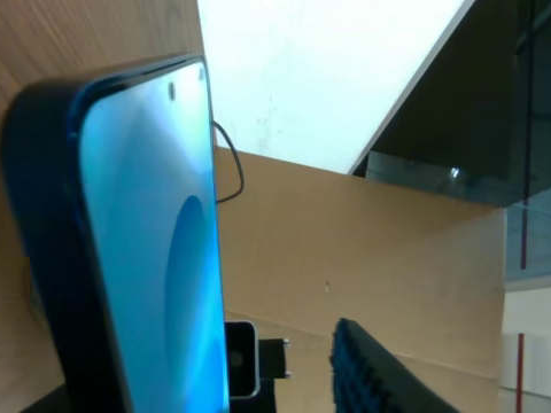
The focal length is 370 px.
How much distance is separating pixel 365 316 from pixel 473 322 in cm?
25.1

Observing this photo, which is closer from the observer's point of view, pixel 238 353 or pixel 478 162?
pixel 238 353

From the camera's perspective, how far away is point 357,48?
1.876 ft

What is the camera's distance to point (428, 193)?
99.3cm

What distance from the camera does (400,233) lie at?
37.67 inches

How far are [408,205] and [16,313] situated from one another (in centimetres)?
88.3

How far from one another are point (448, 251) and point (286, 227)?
40.4 cm

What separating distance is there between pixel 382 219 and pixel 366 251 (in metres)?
0.095

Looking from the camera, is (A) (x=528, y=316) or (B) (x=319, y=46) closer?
(B) (x=319, y=46)

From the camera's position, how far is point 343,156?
3.038 feet

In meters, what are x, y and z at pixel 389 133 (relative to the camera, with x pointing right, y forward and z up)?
(0.265, 0.887, 0.170)

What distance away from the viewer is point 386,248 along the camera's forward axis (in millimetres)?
943

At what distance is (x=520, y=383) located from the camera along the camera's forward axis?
9.879ft

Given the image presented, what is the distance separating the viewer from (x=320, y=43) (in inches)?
22.50

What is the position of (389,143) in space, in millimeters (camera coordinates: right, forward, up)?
(280, 936, 154)

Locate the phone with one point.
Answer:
(158, 230)

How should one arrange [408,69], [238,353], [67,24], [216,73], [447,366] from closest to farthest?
[238,353] → [67,24] → [408,69] → [216,73] → [447,366]

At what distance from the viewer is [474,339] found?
0.885 metres
